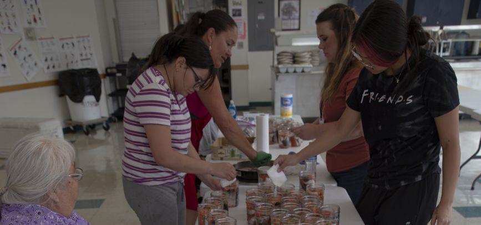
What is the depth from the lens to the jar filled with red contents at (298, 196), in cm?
121.4
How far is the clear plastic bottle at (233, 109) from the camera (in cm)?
262.5
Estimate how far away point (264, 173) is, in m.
1.42
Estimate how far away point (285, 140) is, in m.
2.02
